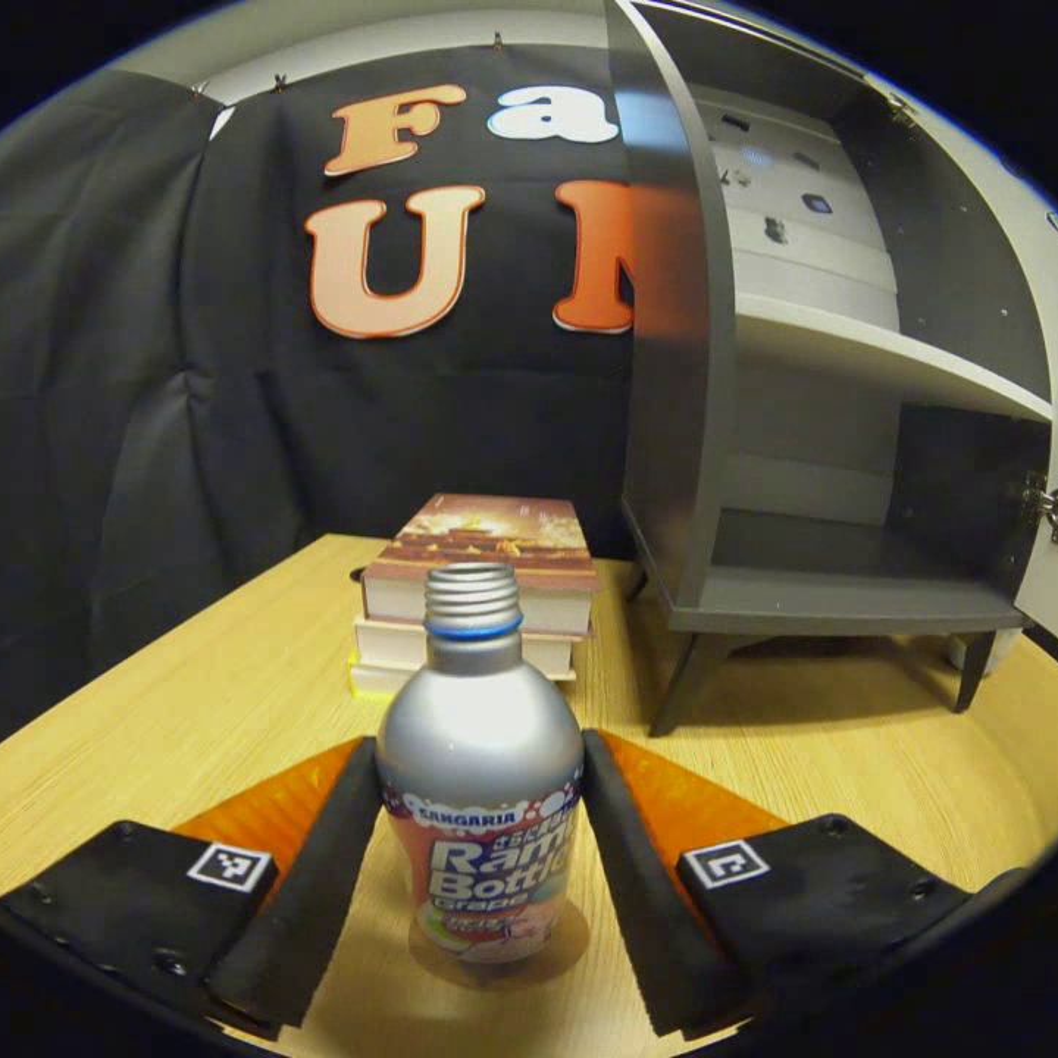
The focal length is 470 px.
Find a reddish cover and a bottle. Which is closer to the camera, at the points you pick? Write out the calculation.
Reddish cover: pixel (516, 531), depth: about 45.4 cm
Bottle: pixel (476, 736), depth: about 10.4 cm
Compare the depths: 10.4 < 45.4
Closer: bottle
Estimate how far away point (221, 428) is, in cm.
75.4
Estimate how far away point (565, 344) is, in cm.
60.9
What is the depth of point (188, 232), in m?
0.585
